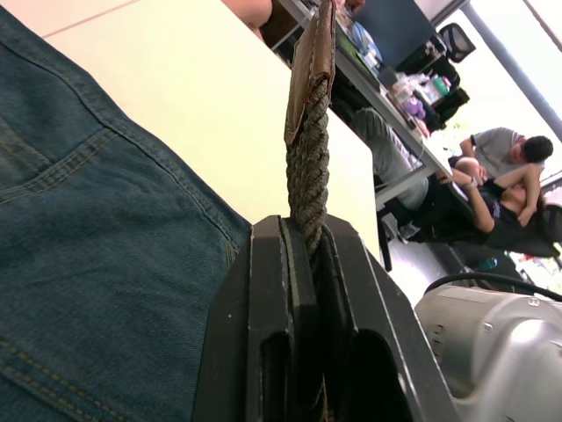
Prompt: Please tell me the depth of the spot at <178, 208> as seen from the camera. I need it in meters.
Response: Around 0.256 m

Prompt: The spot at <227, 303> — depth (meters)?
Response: Around 0.063 m

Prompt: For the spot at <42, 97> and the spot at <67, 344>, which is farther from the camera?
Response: The spot at <42, 97>

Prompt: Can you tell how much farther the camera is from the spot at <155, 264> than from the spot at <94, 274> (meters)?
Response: Around 0.030 m

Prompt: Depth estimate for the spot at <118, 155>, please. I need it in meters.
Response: Around 0.243 m

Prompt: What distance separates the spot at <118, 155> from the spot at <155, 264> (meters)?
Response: Around 0.083 m

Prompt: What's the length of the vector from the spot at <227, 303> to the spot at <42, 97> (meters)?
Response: Around 0.240 m

